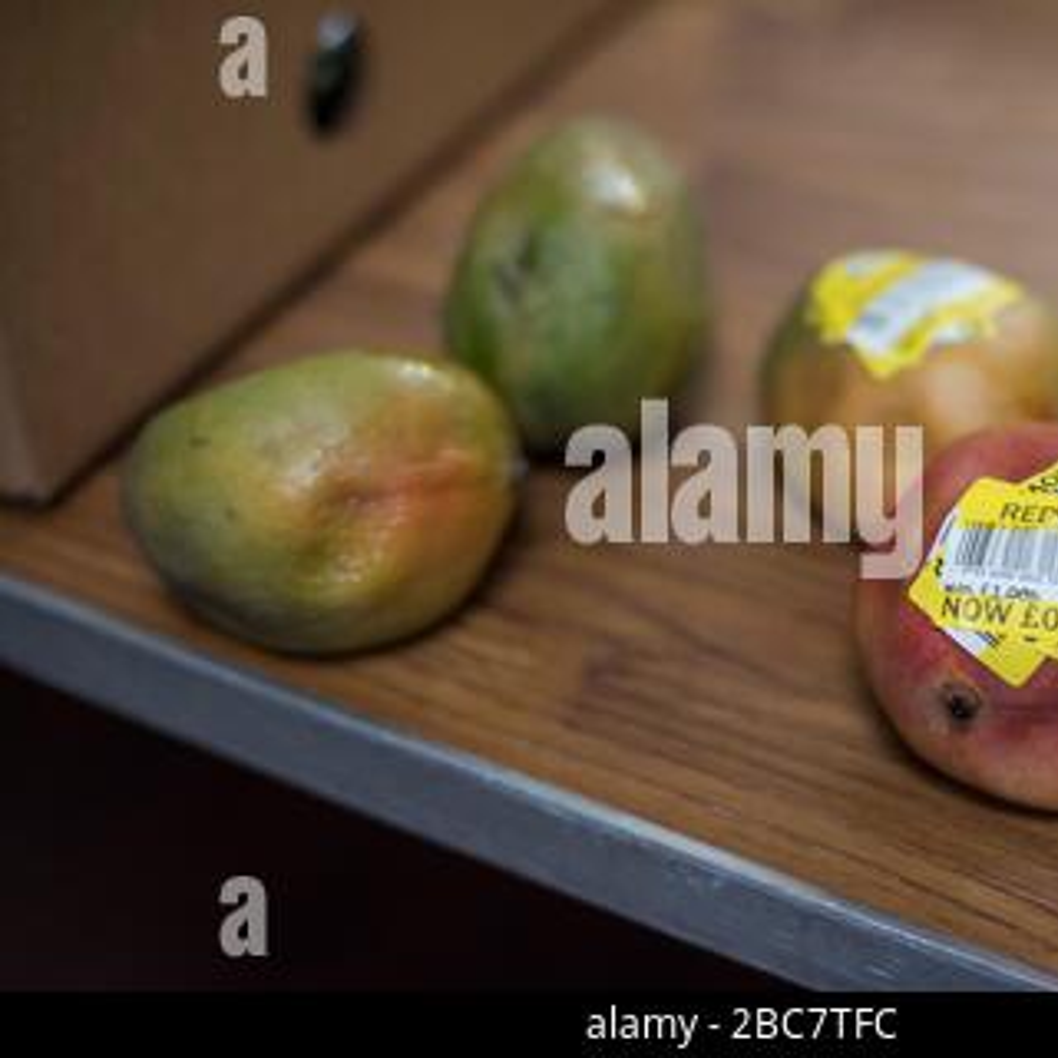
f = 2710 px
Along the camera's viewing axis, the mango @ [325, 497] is 707 mm out.
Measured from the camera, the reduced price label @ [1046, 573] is 675 mm away.
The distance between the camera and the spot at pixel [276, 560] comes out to 707 mm.
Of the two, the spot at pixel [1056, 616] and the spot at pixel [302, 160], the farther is the spot at pixel [302, 160].
